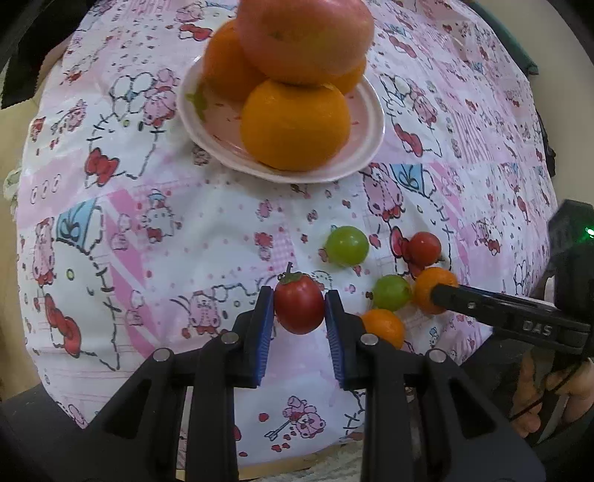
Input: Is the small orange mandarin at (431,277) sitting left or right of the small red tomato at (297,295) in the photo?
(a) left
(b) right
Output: b
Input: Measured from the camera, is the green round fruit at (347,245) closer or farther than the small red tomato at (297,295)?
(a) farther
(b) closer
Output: a
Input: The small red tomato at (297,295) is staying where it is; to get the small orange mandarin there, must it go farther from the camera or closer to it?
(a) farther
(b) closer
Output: b
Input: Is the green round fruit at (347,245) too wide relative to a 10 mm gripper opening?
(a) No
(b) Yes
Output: b
